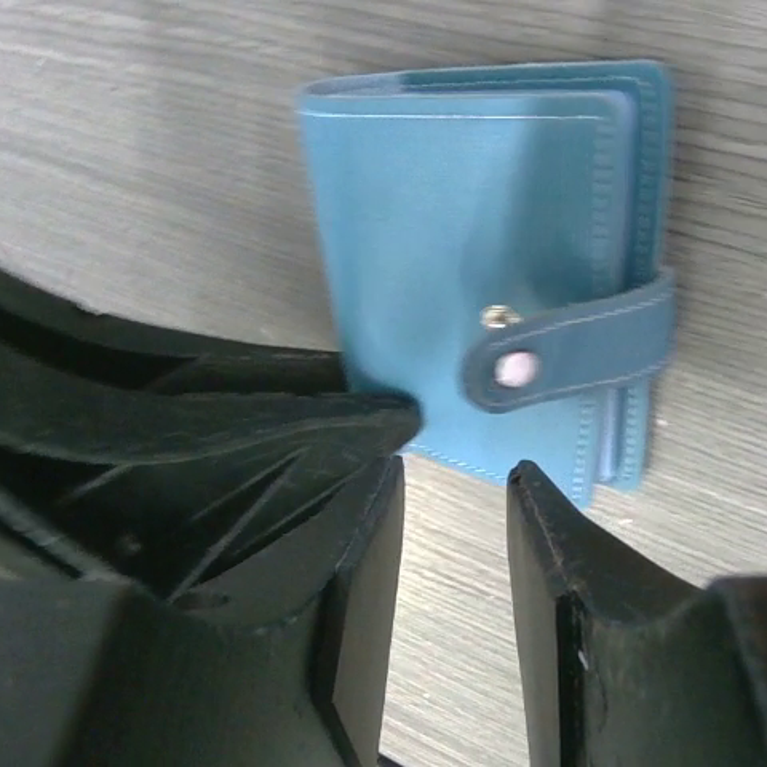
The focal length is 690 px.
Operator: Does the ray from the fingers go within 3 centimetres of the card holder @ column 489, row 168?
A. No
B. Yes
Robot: A
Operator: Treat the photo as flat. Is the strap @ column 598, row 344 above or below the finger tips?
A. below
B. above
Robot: B
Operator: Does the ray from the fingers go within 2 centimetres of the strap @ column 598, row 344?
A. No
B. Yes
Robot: A
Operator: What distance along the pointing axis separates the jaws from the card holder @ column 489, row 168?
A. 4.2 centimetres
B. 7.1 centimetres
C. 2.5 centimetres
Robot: A
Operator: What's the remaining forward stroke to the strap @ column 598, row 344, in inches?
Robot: 0.6 inches
